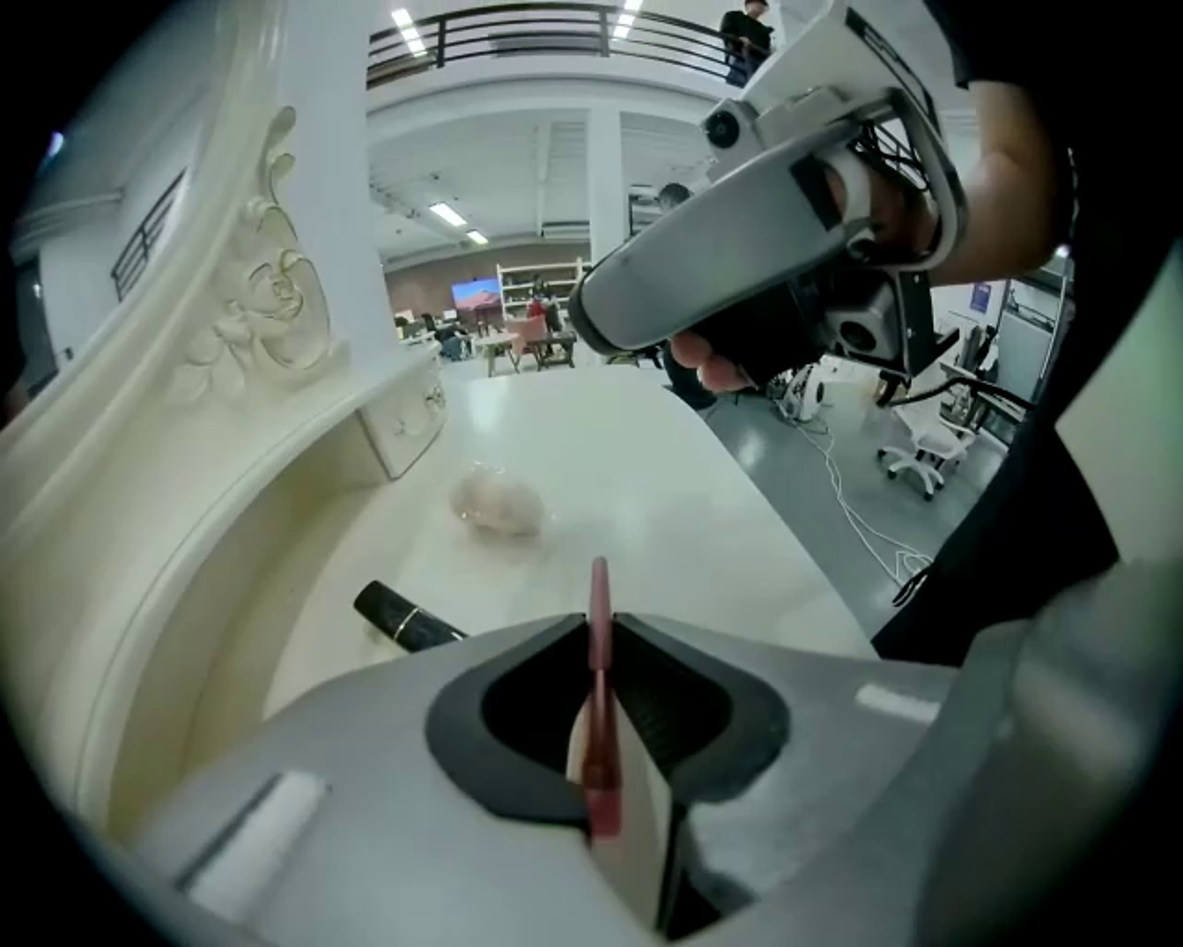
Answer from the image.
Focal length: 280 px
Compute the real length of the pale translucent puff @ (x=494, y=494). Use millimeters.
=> 55 mm
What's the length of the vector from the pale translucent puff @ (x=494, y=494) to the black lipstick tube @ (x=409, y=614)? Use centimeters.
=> 7.6 cm
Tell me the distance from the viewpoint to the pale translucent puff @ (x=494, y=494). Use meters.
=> 0.153 m
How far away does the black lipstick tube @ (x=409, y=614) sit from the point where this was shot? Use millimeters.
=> 105 mm
